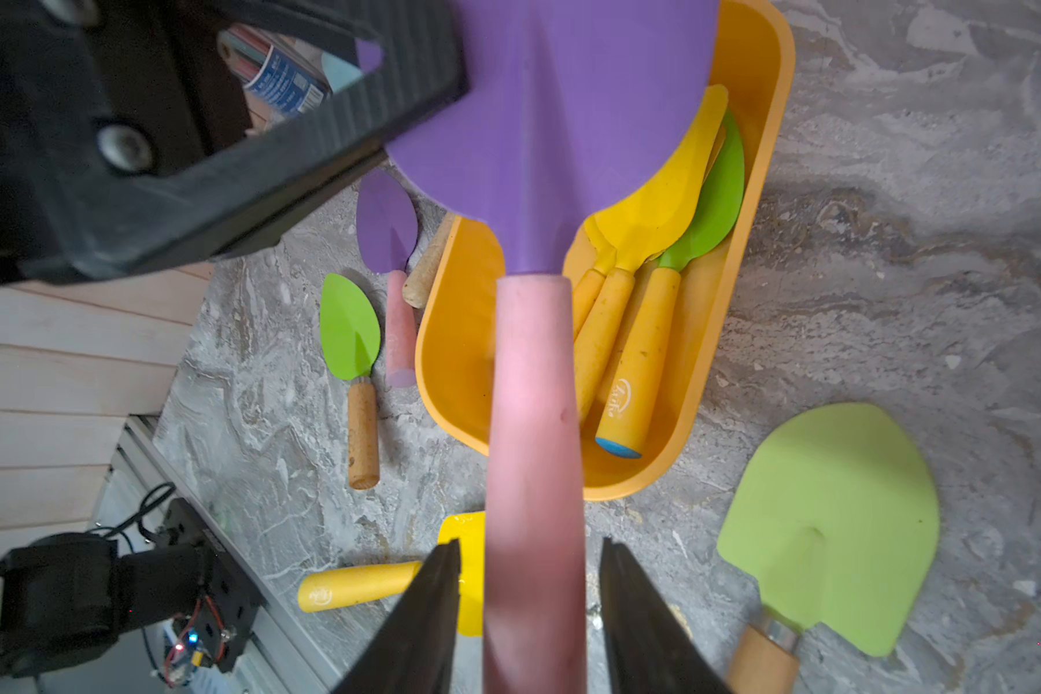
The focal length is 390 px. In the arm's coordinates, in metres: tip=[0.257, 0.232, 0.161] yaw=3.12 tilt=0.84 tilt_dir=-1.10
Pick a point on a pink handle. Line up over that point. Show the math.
Pink handle: at (534, 644)
Going straight down, the gripper lands at: (535, 563)
Offset right in the image ≈ 0.010 m
Offset up in the image ≈ -0.008 m
Image right, in the arm's axes = (cos(yaw), sin(yaw)) = (cos(3.12), sin(3.12)) = (-1.000, 0.022)
Image up, in the arm's axes = (-sin(yaw), cos(yaw)) = (-0.022, -1.000)
Move = offset right · image right + offset up · image up = 0.010 · (-1.000, 0.022) + (-0.008) · (-0.022, -1.000) = (-0.010, 0.008) m
Target = tip + move = (0.257, 0.232) + (-0.010, 0.008) = (0.247, 0.240) m
Distance to move = √((-0.010)² + 0.008²) = 0.013 m
Lined up before the move (within 0.02 m)? 0.013 < 0.02, so yes
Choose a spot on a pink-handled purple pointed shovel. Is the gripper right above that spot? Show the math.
Pink-handled purple pointed shovel: at (587, 76)
Going straight down, the gripper lands at: (535, 563)
Offset right in the image ≈ 0.027 m
Offset up in the image ≈ 0.099 m
Image right, in the arm's axes = (cos(yaw), sin(yaw)) = (cos(3.12), sin(3.12)) = (-1.000, 0.022)
Image up, in the arm's axes = (-sin(yaw), cos(yaw)) = (-0.022, -1.000)
Move = offset right · image right + offset up · image up = 0.027 · (-1.000, 0.022) + 0.099 · (-0.022, -1.000) = (-0.029, -0.098) m
Target = tip + move = (0.257, 0.232) + (-0.029, -0.098) = (0.228, 0.134) m
Distance to move = √((-0.029)² + (-0.098)²) = 0.102 m
Lined up (within 0.02 m)? 0.102 ≥ 0.02, so no
